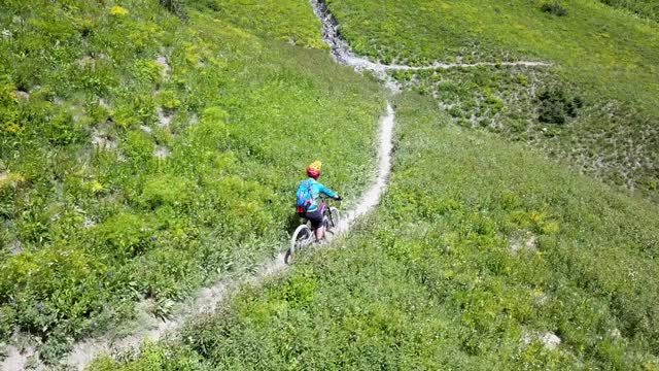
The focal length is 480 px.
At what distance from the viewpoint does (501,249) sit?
1653cm

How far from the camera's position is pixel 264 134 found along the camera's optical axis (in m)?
19.0

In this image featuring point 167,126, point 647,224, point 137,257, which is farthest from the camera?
point 647,224

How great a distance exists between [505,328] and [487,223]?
233 inches

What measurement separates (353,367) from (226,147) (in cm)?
987

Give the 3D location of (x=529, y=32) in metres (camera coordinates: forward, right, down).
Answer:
(57.97, 23.95, -18.28)

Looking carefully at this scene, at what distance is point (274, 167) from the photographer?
57.4 ft

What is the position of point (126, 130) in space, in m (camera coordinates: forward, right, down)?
(15.40, -6.46, -1.75)

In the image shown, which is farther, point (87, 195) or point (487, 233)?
point (487, 233)

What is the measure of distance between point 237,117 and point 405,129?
11.1 metres

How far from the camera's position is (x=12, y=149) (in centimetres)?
1238

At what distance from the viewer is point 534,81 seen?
46156 millimetres

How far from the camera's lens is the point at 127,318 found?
10.1 m

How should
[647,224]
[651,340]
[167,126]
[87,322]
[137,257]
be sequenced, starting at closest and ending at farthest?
[87,322], [137,257], [651,340], [167,126], [647,224]

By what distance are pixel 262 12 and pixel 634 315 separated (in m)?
43.3

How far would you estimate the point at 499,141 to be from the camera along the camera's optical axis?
3189 cm

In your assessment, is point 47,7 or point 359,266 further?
point 47,7

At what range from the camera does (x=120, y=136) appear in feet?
49.5

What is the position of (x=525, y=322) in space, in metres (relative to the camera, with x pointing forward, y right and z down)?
(13.50, 5.46, 3.80)

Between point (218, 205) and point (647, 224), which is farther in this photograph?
point (647, 224)

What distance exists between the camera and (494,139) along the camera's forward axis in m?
32.2

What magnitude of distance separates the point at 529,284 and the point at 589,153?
2670cm

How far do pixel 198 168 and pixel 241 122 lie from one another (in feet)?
14.0
